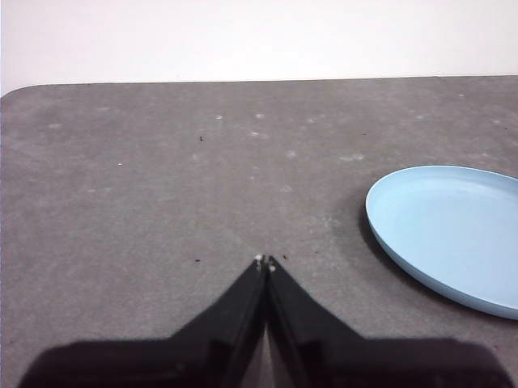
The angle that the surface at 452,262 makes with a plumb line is 89°.
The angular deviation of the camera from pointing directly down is 57°.
